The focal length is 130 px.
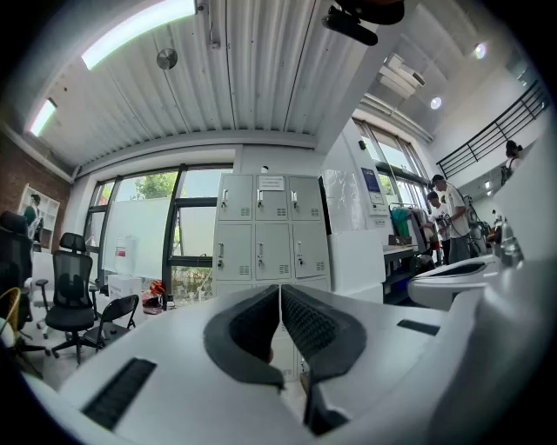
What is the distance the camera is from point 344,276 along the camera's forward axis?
91.0cm

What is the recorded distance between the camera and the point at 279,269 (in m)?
0.922

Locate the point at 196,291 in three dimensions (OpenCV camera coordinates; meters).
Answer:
(-1.067, 0.894, 1.408)

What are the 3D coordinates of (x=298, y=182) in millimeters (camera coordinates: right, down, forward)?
(175, -362, 1150)

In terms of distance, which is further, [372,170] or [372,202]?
[372,170]

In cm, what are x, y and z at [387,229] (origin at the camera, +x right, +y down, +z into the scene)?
(163.5, 10.4, 166.4)

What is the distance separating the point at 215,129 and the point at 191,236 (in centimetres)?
159.9

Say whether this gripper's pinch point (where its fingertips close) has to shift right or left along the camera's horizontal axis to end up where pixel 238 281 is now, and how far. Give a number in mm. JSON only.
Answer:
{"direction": "left", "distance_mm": 294}

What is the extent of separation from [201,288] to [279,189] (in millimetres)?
1550

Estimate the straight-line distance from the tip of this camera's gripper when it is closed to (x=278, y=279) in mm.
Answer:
871

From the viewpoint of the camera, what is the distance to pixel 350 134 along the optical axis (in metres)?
2.205

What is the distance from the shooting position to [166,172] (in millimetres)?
1751

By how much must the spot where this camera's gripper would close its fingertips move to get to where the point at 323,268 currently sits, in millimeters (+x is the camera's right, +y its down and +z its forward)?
(333, 307, 858)

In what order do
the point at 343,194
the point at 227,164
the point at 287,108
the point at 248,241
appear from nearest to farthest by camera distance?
the point at 248,241 < the point at 343,194 < the point at 287,108 < the point at 227,164

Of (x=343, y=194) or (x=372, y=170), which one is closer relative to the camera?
(x=343, y=194)

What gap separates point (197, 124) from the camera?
1.440m

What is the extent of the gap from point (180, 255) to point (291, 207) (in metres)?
1.567

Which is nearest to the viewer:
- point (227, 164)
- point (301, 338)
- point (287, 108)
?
point (301, 338)

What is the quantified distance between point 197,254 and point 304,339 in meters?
1.914

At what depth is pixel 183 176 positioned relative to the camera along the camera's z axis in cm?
175.5

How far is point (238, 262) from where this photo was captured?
89.5 cm

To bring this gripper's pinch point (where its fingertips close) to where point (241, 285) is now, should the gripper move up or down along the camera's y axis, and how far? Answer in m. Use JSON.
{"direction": "down", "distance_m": 0.394}

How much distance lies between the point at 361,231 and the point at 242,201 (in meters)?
1.043

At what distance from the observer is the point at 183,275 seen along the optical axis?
142.8cm

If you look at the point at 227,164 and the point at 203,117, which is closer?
the point at 203,117

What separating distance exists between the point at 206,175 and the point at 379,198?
2.760 m

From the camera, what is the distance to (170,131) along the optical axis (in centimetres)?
140.2
